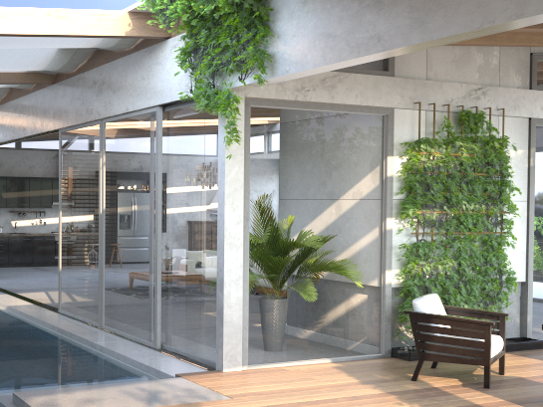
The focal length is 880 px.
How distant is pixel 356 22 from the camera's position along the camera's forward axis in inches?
262

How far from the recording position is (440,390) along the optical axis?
7803 millimetres

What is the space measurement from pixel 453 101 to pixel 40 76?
6334mm

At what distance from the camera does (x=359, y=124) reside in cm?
931

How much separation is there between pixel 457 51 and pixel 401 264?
2453mm

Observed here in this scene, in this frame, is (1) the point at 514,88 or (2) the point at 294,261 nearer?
(2) the point at 294,261

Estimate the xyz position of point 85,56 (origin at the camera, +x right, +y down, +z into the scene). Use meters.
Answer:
(-2.50, -1.98, 11.76)

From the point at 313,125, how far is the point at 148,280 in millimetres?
2661

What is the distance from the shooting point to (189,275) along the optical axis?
9.30 meters

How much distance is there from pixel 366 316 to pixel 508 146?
2.71 metres

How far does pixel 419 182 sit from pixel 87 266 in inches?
190

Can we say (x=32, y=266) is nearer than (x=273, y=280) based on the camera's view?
No

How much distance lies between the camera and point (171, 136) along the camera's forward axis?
972 centimetres

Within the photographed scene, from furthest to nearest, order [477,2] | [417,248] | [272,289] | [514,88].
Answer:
[514,88] > [417,248] > [272,289] > [477,2]

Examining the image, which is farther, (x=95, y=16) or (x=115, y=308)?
(x=115, y=308)

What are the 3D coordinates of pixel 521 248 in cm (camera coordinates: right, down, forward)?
(290, 53, 1049)

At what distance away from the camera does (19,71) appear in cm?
1275

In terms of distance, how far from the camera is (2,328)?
11609 millimetres

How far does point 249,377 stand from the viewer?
8190mm

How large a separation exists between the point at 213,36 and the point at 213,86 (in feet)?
1.51

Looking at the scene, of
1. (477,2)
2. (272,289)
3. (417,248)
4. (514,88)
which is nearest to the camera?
(477,2)

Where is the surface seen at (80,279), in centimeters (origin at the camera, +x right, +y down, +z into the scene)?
(-266, 105, 1211)

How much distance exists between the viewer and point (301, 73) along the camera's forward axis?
24.3ft
